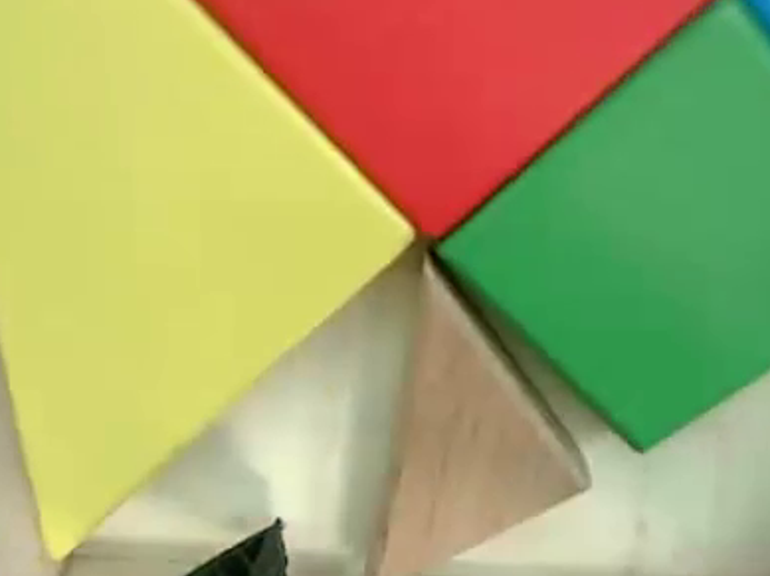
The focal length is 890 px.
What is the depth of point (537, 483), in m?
0.106
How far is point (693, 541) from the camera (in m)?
0.118
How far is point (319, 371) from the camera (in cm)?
11.2
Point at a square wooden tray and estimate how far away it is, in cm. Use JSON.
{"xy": [685, 569], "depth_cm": 12.1}
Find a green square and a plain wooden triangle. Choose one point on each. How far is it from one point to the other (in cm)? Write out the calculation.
Green square: at (703, 228), depth: about 8.9 cm
Plain wooden triangle: at (487, 460), depth: about 10.6 cm
Offset across the image: about 3.0 cm
Depth offset = 10.6 - 8.9 = 1.7 cm
Total distance = sqrt(offset across the image^2 + depth offset^2) = sqrt(3.0^2 + 1.7^2) = 3.4 cm
